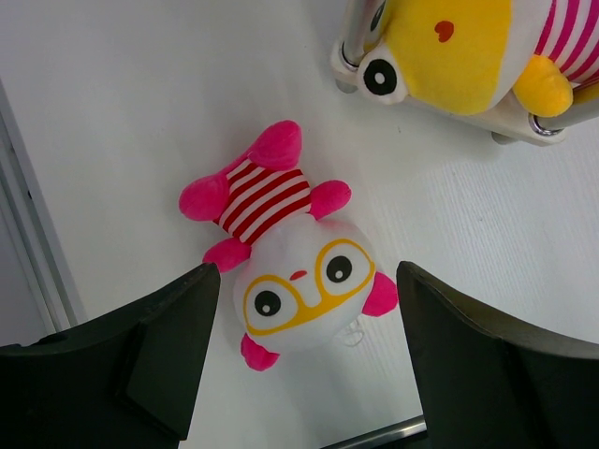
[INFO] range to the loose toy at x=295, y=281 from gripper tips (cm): 12.4
